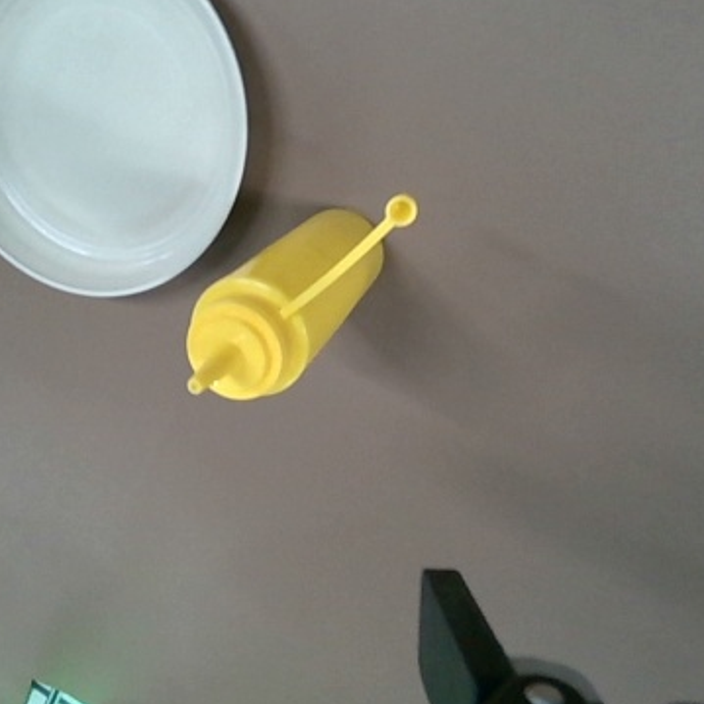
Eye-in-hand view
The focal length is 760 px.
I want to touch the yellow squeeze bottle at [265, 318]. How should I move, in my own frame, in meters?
right by 0.015, up by 0.045, forward by 0.107
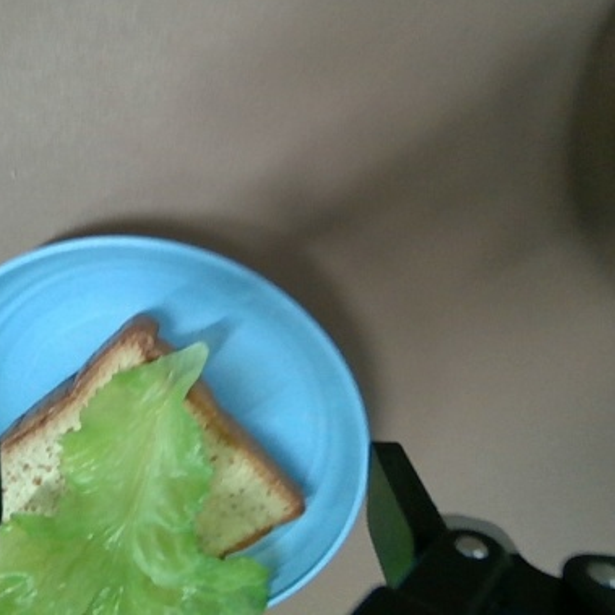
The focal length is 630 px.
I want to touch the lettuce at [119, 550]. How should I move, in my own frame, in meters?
left by 0.034, down by 0.079, forward by 0.078
